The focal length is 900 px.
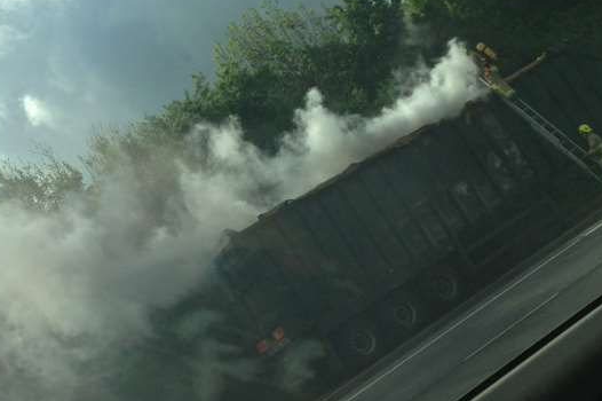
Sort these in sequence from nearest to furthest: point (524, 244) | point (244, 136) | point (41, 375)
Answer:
point (41, 375) → point (524, 244) → point (244, 136)

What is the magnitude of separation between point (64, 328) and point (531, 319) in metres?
9.43

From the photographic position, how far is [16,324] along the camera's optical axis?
54.3ft

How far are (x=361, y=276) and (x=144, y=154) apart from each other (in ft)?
69.8

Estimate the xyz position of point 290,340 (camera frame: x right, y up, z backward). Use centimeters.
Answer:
(-20, -251, -1609)

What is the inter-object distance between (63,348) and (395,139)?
7.82 metres

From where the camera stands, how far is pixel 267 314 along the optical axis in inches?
630

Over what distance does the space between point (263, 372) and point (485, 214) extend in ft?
18.4

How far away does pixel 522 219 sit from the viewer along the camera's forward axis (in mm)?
18893

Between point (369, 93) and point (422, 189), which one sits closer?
point (422, 189)

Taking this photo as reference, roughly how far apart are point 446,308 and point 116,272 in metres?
6.42

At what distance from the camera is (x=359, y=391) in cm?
1395

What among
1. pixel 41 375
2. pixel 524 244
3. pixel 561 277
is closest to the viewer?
pixel 561 277

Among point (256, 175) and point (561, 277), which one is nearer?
point (561, 277)

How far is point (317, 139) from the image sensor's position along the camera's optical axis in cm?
2026

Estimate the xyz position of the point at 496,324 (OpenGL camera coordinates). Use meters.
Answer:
(2.47, -1.58, -11.57)

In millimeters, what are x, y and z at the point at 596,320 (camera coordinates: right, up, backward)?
(654, -265, -2034)

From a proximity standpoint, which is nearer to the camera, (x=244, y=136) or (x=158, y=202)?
(x=158, y=202)

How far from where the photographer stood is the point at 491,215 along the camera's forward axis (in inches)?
726

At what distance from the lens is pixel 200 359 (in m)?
16.0

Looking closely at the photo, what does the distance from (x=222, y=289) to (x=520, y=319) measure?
683 cm

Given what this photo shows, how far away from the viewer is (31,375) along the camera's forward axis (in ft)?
51.2

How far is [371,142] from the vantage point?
18971 millimetres
